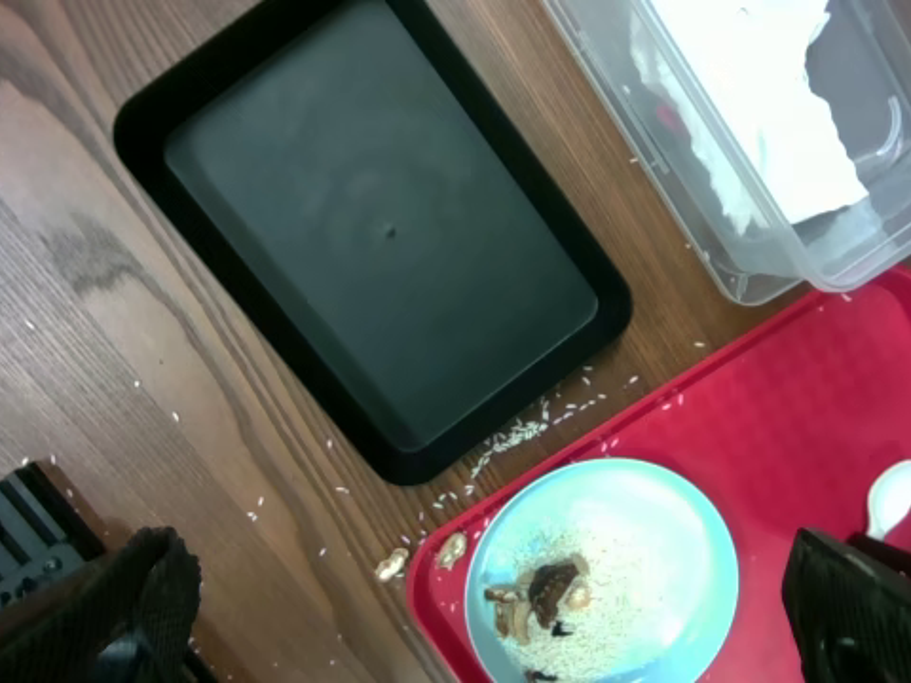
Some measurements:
Input: Looking at a transparency of this image from the side where it reads correctly, is the light blue plate at column 651, row 499 to the left or right?
a. right
b. left
Output: a
Input: Tapping the red tray at column 837, row 395 on its left edge sends it which way, toward the centre or away from the centre of the image?
a. away from the centre
b. toward the centre
Output: a
